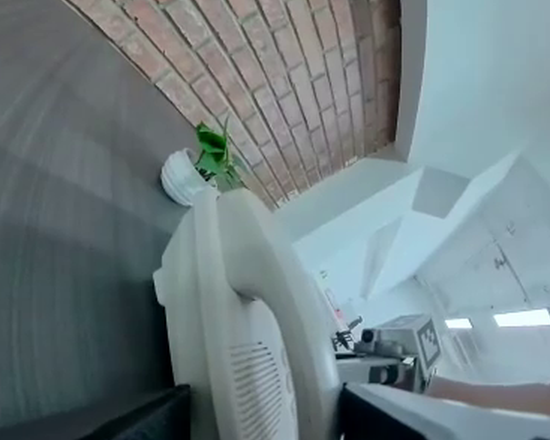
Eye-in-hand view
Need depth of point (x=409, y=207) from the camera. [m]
I'd estimate 1.222 m.
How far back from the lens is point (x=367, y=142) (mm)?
Looks like 970 mm.
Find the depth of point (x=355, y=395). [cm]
That's 7.8 cm.
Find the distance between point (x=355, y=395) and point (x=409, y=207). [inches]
Roughly 53.8 in in a straight line.
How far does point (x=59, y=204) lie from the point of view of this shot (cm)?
Estimated at 10.1 cm.
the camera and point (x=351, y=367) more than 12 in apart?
No.
